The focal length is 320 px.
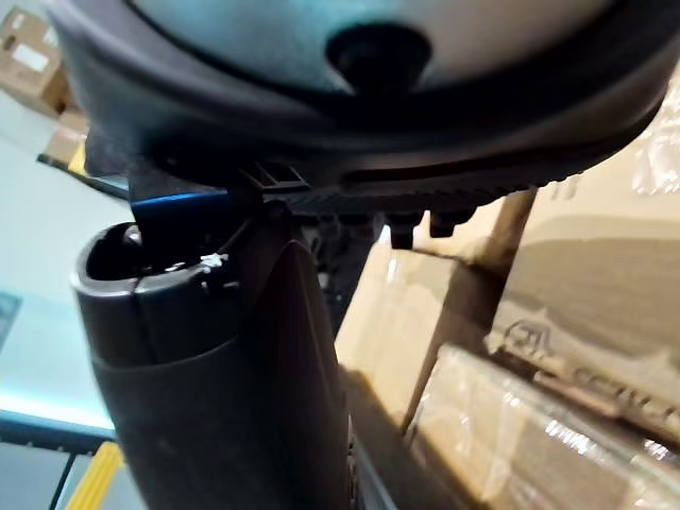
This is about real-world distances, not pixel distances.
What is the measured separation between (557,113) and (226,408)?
2.87 inches

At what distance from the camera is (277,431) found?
6.1 centimetres

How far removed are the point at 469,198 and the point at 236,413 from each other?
0.067 meters

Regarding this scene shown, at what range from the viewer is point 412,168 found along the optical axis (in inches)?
2.45

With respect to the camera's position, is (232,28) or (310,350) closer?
(232,28)

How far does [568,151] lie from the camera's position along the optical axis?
0.063 m

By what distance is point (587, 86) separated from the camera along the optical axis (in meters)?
0.050

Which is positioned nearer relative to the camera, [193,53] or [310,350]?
[193,53]

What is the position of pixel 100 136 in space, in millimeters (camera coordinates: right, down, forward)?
(-47, -23, 61)

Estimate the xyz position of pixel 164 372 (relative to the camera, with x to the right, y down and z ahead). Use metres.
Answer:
(-0.028, 0.017, 0.050)

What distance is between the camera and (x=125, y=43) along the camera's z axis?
0.045 metres

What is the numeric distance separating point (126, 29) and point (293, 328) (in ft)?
0.174

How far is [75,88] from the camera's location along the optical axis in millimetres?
54

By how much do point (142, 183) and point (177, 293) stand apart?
0.90 inches

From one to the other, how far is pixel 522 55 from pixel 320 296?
0.185 feet

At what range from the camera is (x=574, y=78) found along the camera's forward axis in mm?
49

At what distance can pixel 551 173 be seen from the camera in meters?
0.067

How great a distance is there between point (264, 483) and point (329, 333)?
0.032m

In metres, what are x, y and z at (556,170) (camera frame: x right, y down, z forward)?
(0.043, -0.018, 0.066)

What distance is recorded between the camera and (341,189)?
71 mm
